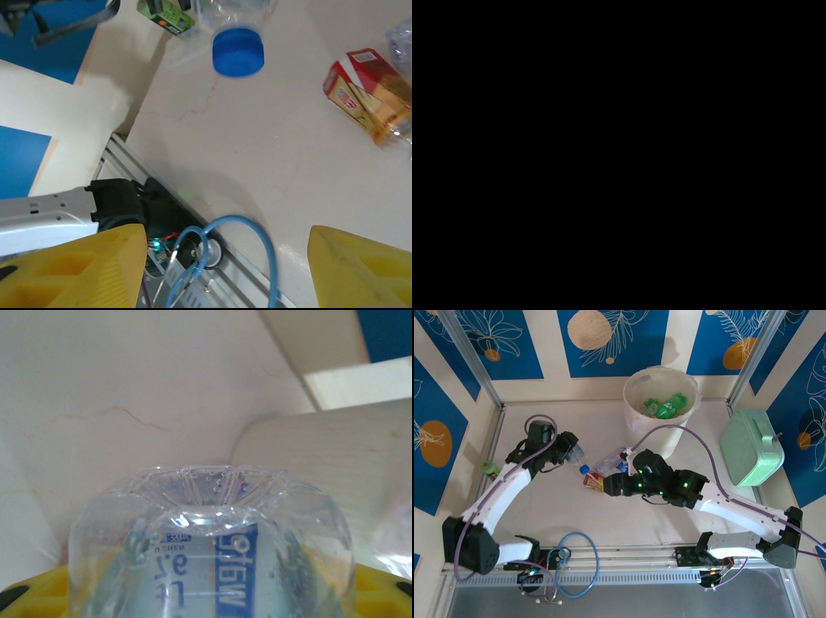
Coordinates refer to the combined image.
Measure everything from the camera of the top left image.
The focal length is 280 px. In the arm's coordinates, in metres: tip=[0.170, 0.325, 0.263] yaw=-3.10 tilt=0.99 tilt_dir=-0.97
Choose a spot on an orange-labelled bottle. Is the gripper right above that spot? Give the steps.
Orange-labelled bottle: pixel (372, 105)
Where the gripper would land: (380, 233)
Offset right in the image: about 0.023 m (as if seen from straight overhead; perspective puts the point's pixel left of the landing spot)
Offset up in the image: about 0.114 m
Image right, in the arm's axes = (cos(yaw), sin(yaw)) = (cos(-3.10), sin(-3.10)) = (-0.999, -0.042)
Image up, in the arm's axes = (-sin(yaw), cos(yaw)) = (0.042, -0.999)
Move = offset right * image right + offset up * image up = 0.023 * (-0.999, -0.042) + 0.114 * (0.042, -0.999) = (-0.018, -0.115) m
New position = tip + move = (0.170, 0.325) + (-0.018, -0.115) = (0.152, 0.210) m
Length of the move = sqrt((-0.018)^2 + (-0.115)^2) = 0.116 m
Lined up (within 0.02 m)? 0.116 >= 0.02, so no
